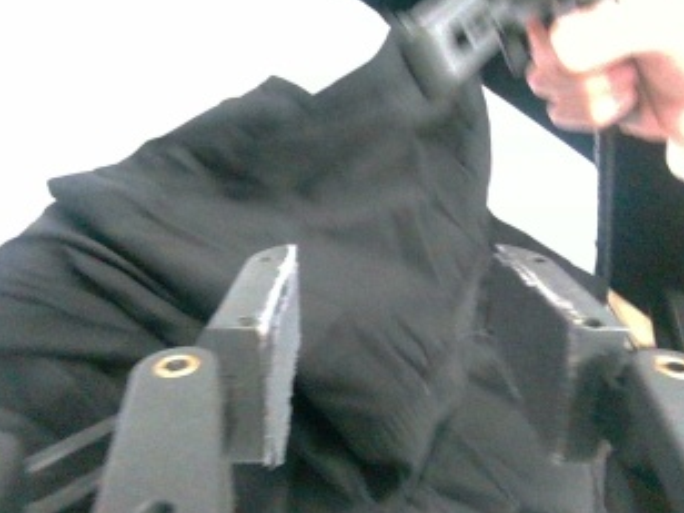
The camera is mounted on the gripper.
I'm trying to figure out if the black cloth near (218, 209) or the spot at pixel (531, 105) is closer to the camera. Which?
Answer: The black cloth near (218, 209)
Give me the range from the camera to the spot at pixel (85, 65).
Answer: 0.224 m
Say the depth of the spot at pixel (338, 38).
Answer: 0.364 m
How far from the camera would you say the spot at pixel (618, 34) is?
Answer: 0.224 m
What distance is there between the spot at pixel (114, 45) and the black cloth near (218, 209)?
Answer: 0.118 m
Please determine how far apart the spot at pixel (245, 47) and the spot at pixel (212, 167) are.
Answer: 0.124 m
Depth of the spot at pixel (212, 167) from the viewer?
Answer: 0.211 m
